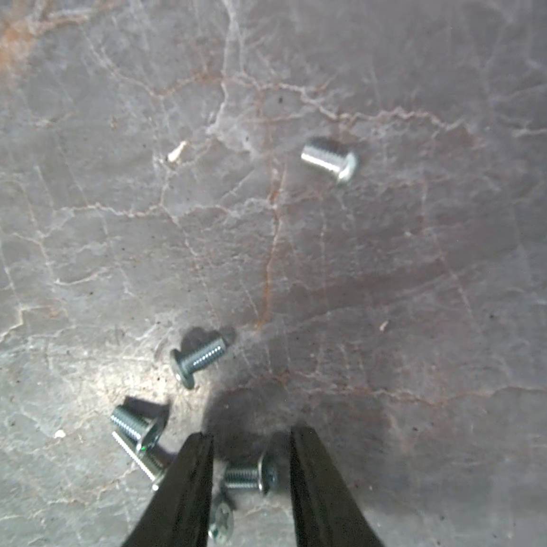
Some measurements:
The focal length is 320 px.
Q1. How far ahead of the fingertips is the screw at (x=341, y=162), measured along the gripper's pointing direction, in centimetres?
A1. Around 2.0 cm.

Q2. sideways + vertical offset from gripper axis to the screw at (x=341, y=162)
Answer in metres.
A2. 0.022 m to the right and 0.076 m up.

